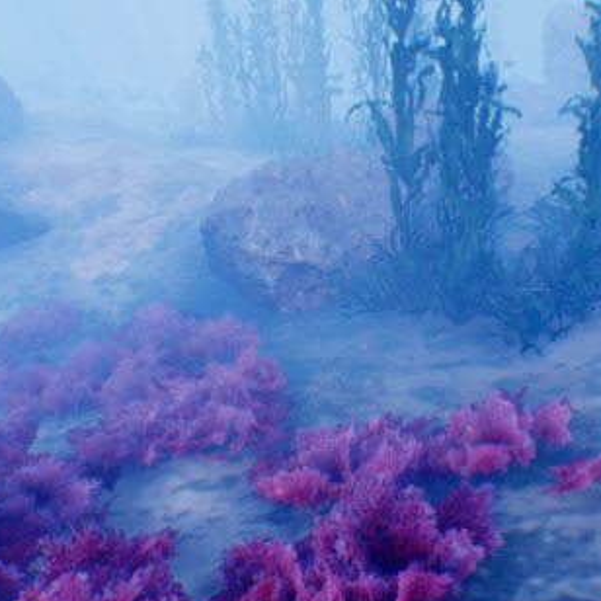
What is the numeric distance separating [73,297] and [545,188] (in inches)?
410

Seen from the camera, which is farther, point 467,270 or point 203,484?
point 467,270

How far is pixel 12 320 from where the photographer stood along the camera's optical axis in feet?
42.1

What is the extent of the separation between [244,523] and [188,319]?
625cm

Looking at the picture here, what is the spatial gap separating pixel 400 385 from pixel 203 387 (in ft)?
8.08

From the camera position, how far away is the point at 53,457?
5.51 m

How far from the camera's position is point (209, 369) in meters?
8.15

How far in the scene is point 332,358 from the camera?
9174 millimetres

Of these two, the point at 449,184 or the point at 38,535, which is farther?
the point at 449,184

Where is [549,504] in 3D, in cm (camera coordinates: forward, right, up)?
(462, 189, -153)

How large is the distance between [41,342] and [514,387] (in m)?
9.57

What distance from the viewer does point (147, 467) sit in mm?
6786

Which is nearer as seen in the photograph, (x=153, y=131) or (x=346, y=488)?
(x=346, y=488)

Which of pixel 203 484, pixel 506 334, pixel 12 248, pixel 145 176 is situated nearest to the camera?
pixel 203 484

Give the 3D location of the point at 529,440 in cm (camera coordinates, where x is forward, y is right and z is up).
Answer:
(523, 197, -119)

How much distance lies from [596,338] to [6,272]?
506 inches

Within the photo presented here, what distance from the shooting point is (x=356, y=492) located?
5.17 meters

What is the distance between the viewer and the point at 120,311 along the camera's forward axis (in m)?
13.3

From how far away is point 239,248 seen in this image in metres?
11.6

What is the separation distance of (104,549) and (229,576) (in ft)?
2.58

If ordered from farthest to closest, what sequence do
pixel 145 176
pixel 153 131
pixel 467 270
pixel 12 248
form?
1. pixel 153 131
2. pixel 145 176
3. pixel 12 248
4. pixel 467 270

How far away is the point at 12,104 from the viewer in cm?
2263

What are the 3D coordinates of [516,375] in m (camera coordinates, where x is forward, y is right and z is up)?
(7.32, 2.60, -0.89)
